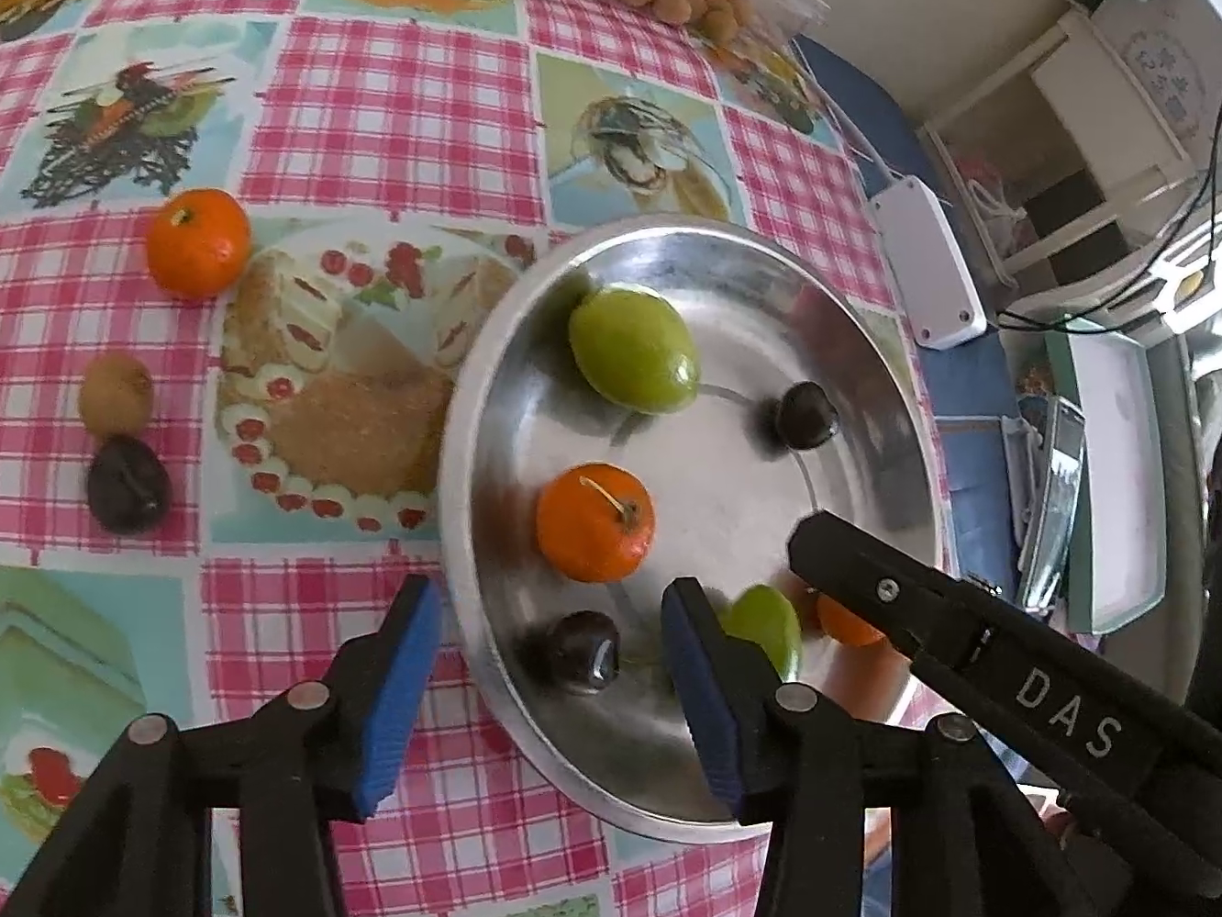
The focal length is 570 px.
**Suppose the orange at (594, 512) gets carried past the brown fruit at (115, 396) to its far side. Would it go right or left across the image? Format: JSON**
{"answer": "left"}

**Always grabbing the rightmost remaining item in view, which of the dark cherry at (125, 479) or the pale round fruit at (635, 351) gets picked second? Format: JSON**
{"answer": "the dark cherry"}

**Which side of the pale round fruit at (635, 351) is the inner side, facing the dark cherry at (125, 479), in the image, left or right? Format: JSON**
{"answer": "left"}

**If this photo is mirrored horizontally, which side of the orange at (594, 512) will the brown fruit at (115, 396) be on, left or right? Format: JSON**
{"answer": "right"}

